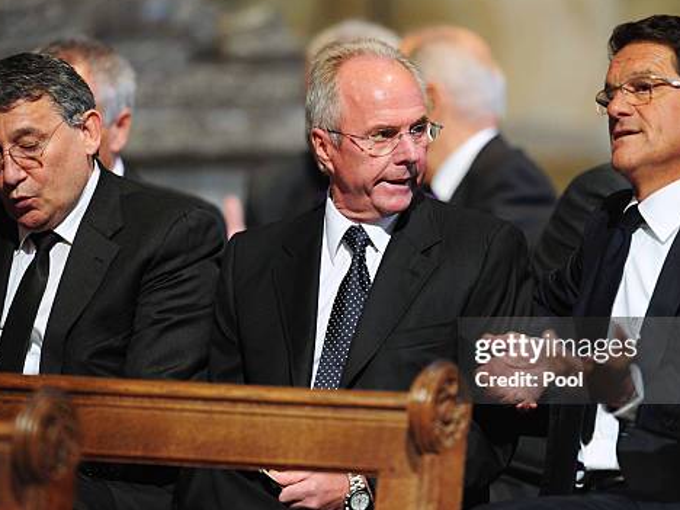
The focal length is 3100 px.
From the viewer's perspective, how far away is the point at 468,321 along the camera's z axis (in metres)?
7.70

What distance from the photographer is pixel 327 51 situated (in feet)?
27.4

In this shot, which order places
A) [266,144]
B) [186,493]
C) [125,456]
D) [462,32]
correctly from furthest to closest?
[266,144] → [462,32] → [186,493] → [125,456]

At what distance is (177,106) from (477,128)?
318 cm

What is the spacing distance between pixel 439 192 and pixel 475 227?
14.4 feet

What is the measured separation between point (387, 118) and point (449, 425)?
2.04 meters

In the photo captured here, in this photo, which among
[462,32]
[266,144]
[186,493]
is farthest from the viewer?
[266,144]

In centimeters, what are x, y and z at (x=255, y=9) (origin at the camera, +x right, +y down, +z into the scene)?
(-45, -129, 1626)

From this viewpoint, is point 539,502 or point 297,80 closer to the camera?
point 539,502

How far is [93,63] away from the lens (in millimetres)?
10452

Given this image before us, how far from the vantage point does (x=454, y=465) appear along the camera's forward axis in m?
6.10

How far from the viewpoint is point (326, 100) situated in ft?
26.8

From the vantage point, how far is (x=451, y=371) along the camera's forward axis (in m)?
6.01

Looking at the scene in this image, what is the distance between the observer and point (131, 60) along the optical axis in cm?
1518

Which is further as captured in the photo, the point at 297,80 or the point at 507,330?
the point at 297,80

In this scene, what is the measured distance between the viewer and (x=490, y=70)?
1258 centimetres

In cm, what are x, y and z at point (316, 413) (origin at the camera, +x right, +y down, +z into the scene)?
(-5, 32, 624)

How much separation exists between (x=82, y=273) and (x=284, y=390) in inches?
78.0

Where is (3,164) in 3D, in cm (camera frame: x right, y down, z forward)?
(-88, -24, 811)

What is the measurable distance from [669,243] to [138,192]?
1864mm

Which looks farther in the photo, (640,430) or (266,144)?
(266,144)

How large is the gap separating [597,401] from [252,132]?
857cm

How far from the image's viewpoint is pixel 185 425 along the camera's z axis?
20.9 ft
